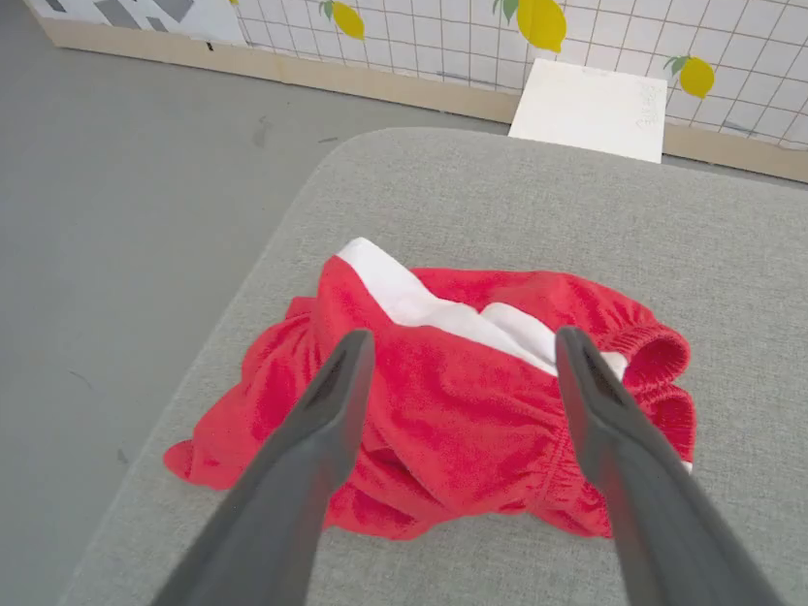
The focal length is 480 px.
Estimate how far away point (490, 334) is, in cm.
20.6
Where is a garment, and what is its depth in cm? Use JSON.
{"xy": [449, 415], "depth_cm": 19.4}
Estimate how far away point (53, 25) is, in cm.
104.5
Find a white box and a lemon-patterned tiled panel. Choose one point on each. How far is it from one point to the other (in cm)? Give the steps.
White box: pixel (588, 110), depth ≈ 71.6 cm
Lemon-patterned tiled panel: pixel (797, 37), depth ≈ 65.2 cm
Difference in the image plane ≈ 29.7 cm
Depth difference = 71.6 − 65.2 = 6.4 cm
Distance = √(difference in the image plane² + depth difference²) = √(29.7² + 6.4²) = 30.4 cm
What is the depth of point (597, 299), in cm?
21.7
